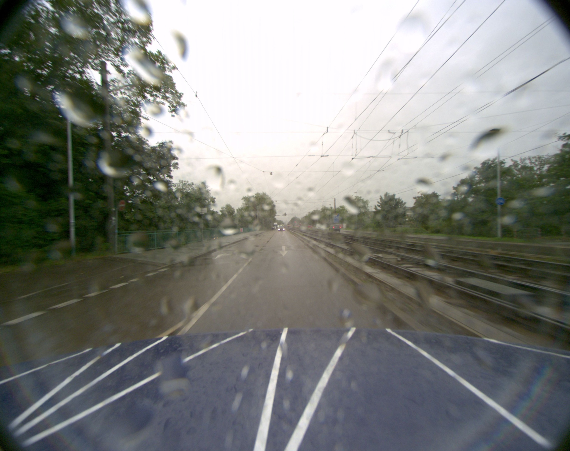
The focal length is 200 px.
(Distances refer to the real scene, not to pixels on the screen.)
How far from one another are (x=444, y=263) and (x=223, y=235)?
2542 cm

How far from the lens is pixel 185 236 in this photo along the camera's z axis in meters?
17.3

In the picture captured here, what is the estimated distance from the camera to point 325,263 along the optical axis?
814 cm

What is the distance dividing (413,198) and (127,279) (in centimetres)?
6462

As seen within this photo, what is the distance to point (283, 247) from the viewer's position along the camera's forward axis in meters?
15.2

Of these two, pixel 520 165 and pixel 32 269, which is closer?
pixel 32 269

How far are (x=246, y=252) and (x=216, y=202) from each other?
1336 centimetres

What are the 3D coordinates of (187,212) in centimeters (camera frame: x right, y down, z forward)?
(-975, -146, 1970)

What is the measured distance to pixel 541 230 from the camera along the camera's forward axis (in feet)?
57.4

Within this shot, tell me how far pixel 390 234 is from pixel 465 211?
9.07 meters

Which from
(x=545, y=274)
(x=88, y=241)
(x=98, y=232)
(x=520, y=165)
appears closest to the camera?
(x=545, y=274)

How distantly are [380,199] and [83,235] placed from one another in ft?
115

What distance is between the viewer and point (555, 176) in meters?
16.3

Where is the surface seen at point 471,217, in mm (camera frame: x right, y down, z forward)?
(21742, -1228, 23442)

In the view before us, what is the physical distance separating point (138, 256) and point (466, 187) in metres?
36.4

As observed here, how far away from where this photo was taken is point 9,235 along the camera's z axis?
8.03m

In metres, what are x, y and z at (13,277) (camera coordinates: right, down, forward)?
(-10.54, 1.91, 7.73)

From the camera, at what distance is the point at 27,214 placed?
28.5ft

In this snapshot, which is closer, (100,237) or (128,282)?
(128,282)

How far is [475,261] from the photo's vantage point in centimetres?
818

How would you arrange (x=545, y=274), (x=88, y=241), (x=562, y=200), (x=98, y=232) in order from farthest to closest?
(x=562, y=200)
(x=98, y=232)
(x=88, y=241)
(x=545, y=274)

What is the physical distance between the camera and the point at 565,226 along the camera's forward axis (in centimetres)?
1605

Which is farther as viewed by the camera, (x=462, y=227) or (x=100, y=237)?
(x=462, y=227)
